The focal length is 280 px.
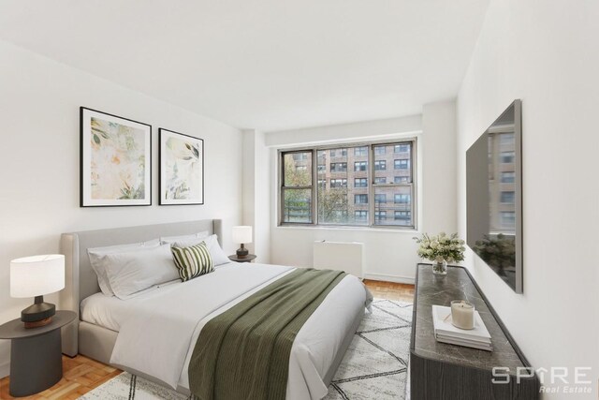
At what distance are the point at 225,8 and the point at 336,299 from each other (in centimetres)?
233

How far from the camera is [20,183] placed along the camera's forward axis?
90.9 inches

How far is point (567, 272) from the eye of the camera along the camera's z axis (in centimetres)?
94

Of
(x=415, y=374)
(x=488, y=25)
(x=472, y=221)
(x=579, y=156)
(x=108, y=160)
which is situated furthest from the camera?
(x=108, y=160)

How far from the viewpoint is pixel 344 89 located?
3246 millimetres

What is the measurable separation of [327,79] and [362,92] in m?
0.58

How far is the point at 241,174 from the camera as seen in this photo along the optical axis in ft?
16.5

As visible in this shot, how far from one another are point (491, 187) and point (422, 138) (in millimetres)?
2488

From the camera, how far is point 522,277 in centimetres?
132

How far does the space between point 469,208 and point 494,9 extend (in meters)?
1.45

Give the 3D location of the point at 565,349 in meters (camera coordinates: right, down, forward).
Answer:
(0.90, 0.50, 0.95)

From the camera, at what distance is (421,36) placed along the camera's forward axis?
2.21 meters

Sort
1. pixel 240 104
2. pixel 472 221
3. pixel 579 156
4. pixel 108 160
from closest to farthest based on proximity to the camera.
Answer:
pixel 579 156, pixel 472 221, pixel 108 160, pixel 240 104

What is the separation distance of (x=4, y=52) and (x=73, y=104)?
1.79 feet

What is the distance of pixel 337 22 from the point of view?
6.71ft

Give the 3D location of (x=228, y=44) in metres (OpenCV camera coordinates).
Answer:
(-0.58, -1.28, 2.32)

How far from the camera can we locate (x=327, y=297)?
95.3 inches

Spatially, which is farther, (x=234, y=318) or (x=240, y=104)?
(x=240, y=104)

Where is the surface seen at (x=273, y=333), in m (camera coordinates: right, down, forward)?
(-0.16, 0.84, 1.78)

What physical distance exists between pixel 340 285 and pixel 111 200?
2.52 m

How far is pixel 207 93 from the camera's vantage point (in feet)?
11.0

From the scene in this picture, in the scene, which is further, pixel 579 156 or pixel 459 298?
pixel 459 298

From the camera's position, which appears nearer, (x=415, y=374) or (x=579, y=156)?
(x=579, y=156)
